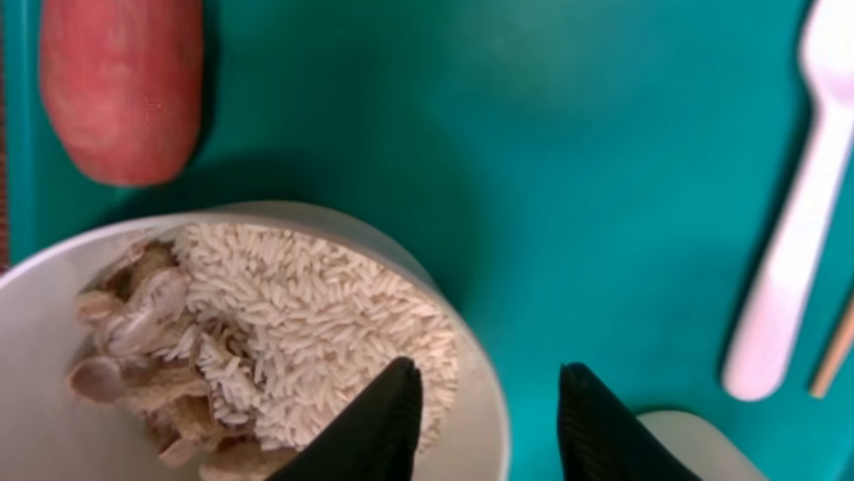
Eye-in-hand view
- Sighting down the gripper, is the teal tray located at (505, 114) within 0.7 in of that line?
[A] Yes [B] No
- B
- Sighting down the gripper, is the carrot located at (124, 52) within 1.8 in of that line?
[A] Yes [B] No
- B
- Sighting down the gripper, is the fork located at (811, 160) within 2 in of that line?
[A] Yes [B] No
- B
- What is the depth gap between the gripper fingertips and the fork located at (811, 160), along the approach direction only?
[A] 2.6 in [B] 1.5 in [C] 8.0 in [D] 4.6 in
- A
- Distance the end effector must still advance to draw even with the carrot located at (124, 52)?
[A] 1.2 in [B] 1.8 in
- A
- Say the depth of the teal tray located at (505, 114).
[A] 10.9 in [B] 2.8 in [C] 1.4 in [D] 5.5 in
- D
